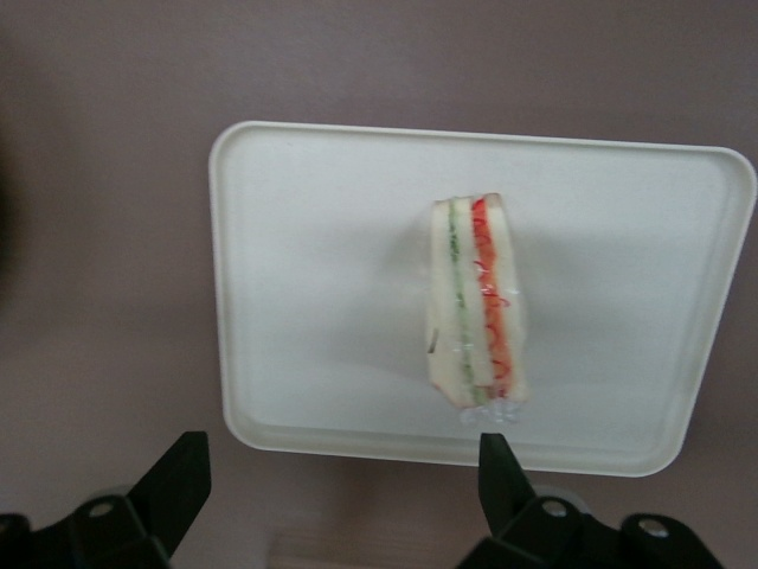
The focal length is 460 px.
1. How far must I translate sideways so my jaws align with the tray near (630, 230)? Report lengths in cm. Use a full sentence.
The arm's lateral step to align the jaws with the tray near (630, 230) is 19.1 cm right.
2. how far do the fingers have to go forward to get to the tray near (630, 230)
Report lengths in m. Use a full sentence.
Along where the gripper points, the separation between its tips and the tray near (630, 230) is 0.176 m.
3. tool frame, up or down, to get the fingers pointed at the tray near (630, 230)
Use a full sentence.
In the tool frame, the vertical direction toward the tray near (630, 230) is up.
